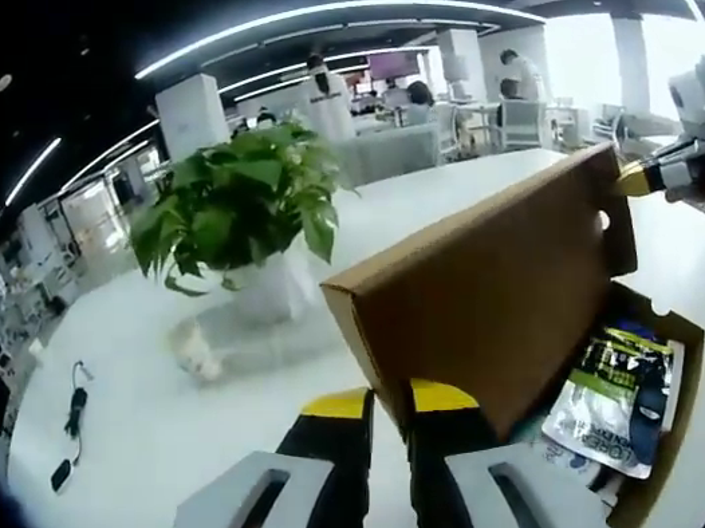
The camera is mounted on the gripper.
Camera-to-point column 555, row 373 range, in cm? 18.1 centimetres, roughly.
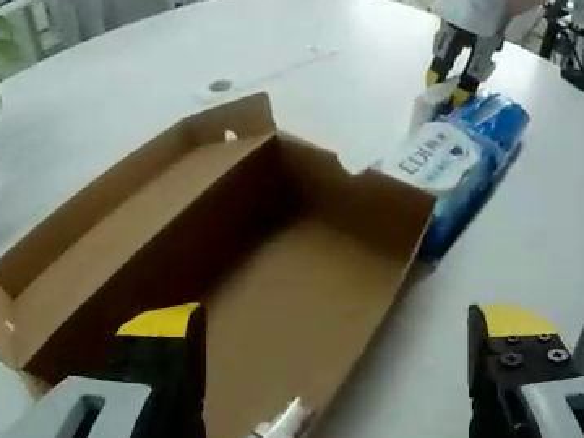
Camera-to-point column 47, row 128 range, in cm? 48.0 centimetres, roughly.
